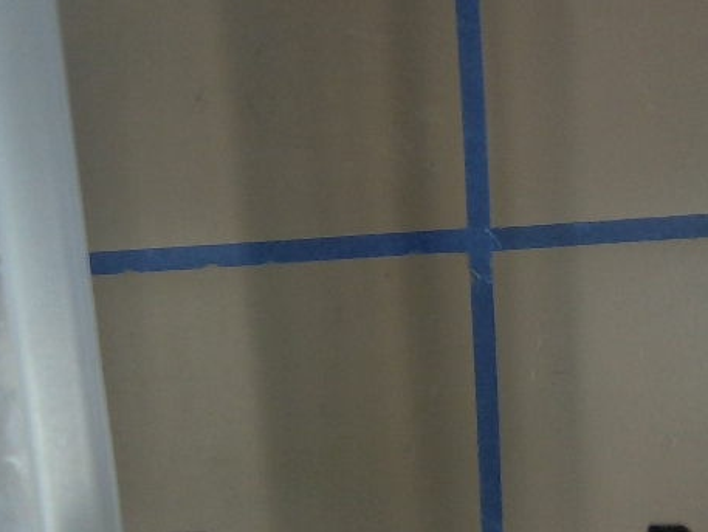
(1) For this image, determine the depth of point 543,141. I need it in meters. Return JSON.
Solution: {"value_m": 0.304}
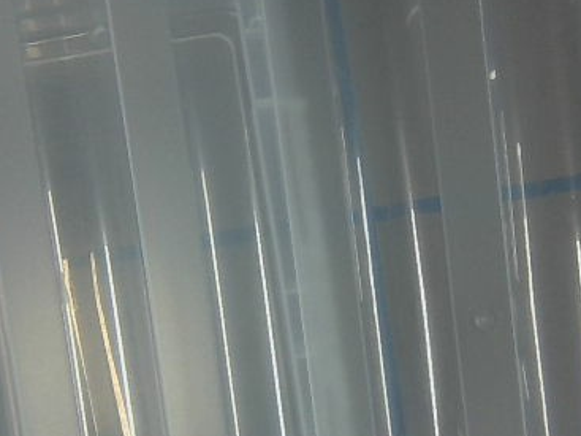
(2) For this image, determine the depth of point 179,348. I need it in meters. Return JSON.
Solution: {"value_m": 0.321}
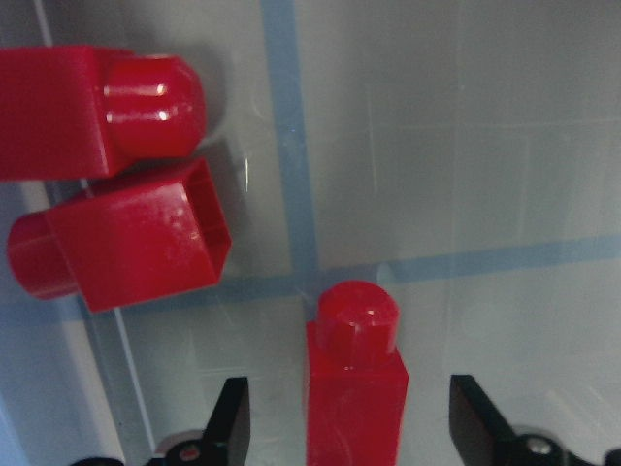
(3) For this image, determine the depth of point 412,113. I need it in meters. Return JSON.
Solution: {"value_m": 0.148}
